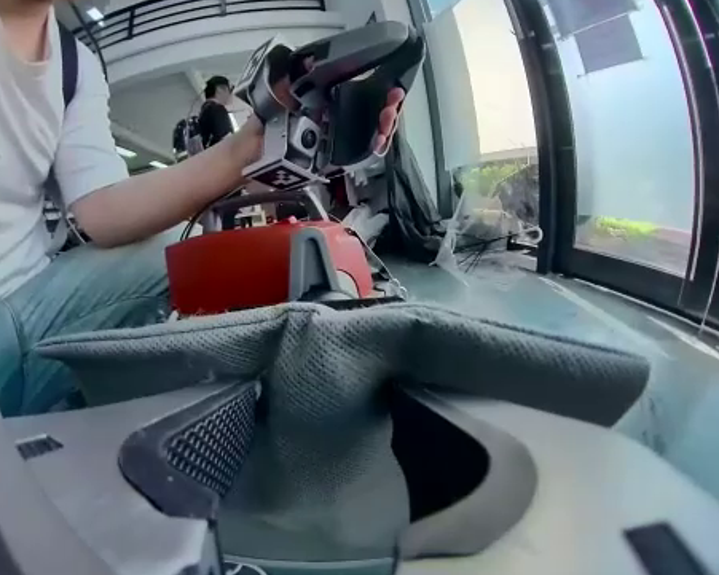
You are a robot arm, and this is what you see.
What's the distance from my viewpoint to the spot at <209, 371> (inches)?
3.4 in.

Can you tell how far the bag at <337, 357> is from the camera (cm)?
Close to 9.1 cm.

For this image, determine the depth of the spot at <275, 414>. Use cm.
It's about 9.1 cm away.

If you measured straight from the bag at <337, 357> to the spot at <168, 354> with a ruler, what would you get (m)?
Around 0.070 m.

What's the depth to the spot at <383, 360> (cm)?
Looks like 9.7 cm.

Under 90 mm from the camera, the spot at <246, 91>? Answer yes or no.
no

